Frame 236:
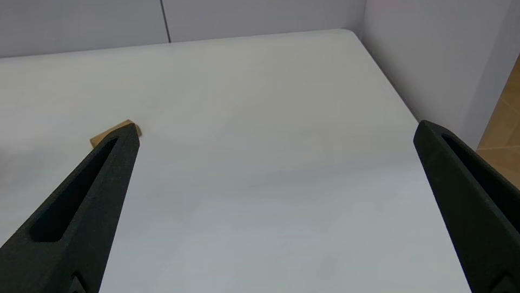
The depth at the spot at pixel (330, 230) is 32 cm.
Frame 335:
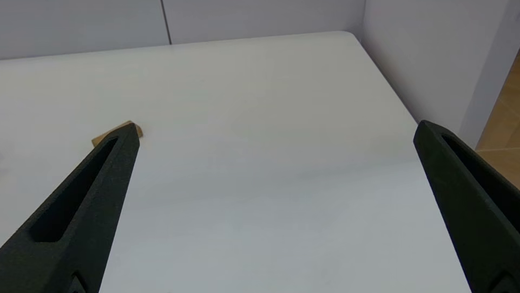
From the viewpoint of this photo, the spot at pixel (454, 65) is 37 cm away.
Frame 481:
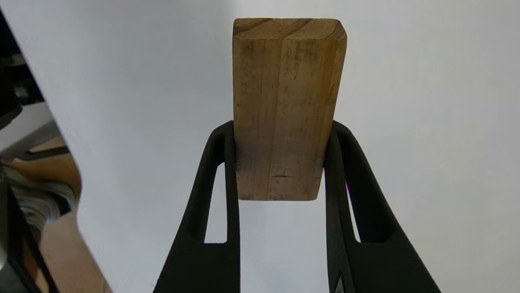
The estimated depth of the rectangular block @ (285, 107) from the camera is 11 cm.
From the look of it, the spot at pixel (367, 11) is 27 cm from the camera.
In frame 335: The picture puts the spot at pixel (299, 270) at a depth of 29 cm.
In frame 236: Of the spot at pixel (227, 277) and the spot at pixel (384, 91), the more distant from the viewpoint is the spot at pixel (384, 91).
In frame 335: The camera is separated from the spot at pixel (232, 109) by 49 cm.
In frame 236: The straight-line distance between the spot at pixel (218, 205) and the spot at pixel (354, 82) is 30 cm.
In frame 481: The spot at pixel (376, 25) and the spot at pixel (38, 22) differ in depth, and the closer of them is the spot at pixel (38, 22).
